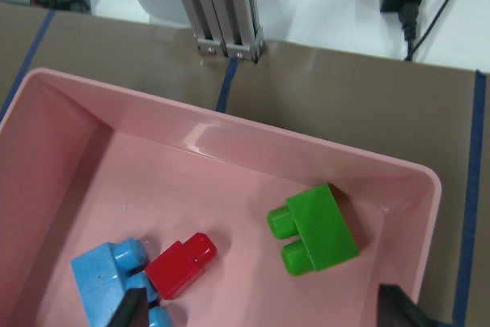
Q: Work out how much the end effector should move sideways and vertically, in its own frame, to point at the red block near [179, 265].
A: 5.6 cm to the left, then 4.6 cm down
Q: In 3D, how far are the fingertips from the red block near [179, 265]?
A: Roughly 16.0 cm
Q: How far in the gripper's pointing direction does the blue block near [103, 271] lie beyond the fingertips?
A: Roughly 15.4 cm
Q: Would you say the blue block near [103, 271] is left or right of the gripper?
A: Left
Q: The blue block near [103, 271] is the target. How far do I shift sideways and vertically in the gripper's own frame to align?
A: 12.3 cm to the left, then 5.6 cm down
